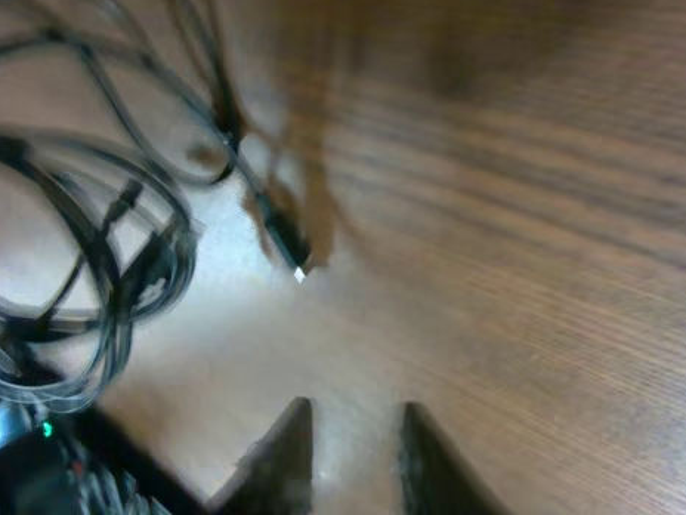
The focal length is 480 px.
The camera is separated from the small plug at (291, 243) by 21.3 centimeters.
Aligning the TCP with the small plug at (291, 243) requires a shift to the left.
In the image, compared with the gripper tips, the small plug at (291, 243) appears higher.
